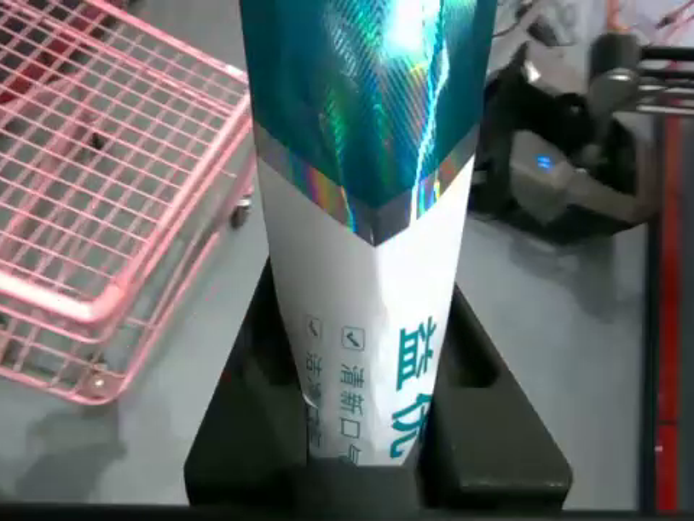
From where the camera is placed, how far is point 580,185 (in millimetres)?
1388

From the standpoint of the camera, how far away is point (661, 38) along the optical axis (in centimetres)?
234.8

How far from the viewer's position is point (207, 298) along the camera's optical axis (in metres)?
1.057

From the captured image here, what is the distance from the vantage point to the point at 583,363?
145.1 cm

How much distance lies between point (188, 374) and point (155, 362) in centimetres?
7.4

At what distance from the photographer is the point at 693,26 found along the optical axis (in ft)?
7.650

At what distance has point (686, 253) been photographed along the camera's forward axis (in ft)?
5.562

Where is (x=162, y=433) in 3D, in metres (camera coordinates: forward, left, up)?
(0.947, 0.379, -0.354)

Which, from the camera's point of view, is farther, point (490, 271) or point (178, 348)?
point (490, 271)

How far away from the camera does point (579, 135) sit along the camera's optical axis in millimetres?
1479

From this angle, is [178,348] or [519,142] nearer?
[178,348]

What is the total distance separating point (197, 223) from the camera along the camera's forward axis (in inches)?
43.09

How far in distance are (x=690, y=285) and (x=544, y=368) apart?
662 mm

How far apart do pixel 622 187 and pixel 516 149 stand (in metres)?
0.430

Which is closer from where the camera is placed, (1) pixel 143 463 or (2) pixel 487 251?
(1) pixel 143 463

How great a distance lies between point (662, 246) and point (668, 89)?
2.048 feet

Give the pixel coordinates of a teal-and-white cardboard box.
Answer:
[369,159]

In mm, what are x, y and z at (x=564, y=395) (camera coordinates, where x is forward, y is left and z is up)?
(1383, -601, -379)
